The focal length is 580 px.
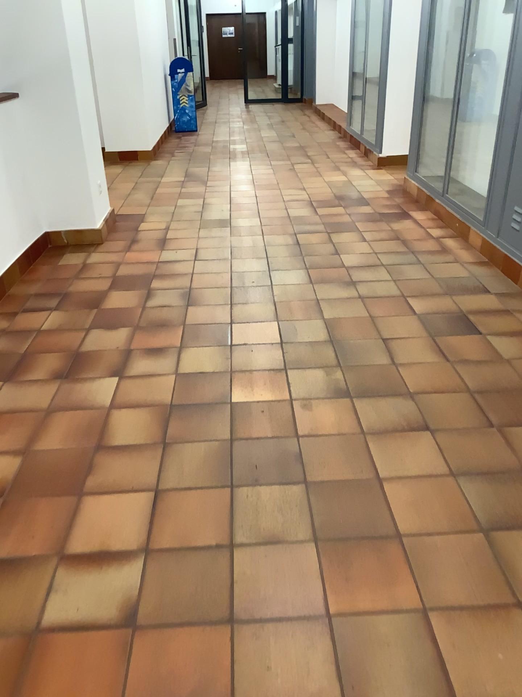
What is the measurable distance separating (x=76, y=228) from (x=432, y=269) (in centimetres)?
258

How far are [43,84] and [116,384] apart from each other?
2.39m

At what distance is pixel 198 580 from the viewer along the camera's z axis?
1597mm

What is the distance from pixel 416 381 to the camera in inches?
98.0

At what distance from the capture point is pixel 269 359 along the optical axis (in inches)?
106

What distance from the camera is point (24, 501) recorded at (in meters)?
1.89

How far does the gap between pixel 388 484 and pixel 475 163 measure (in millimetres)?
3389

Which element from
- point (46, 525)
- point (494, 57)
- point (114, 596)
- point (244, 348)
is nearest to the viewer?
point (114, 596)

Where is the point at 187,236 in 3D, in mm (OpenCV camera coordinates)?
(-545, -784, 4367)

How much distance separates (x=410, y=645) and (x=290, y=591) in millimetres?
328

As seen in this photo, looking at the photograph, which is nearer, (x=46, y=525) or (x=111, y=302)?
(x=46, y=525)

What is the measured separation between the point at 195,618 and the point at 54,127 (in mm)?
3488

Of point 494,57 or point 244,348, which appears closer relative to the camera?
point 244,348

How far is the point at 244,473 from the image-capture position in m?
1.99

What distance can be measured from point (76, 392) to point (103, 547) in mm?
935

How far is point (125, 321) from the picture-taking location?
10.2ft

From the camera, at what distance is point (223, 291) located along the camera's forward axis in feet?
11.3

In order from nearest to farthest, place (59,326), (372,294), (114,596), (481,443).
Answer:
(114,596)
(481,443)
(59,326)
(372,294)

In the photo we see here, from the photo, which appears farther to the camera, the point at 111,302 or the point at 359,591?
the point at 111,302

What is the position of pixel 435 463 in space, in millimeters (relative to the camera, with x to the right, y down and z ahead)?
(608, 423, 2010)

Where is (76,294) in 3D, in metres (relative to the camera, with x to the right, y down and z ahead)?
(-1.10, -0.28, 3.48)

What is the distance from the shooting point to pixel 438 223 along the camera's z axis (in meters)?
4.56

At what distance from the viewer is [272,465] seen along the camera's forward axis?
2029 mm
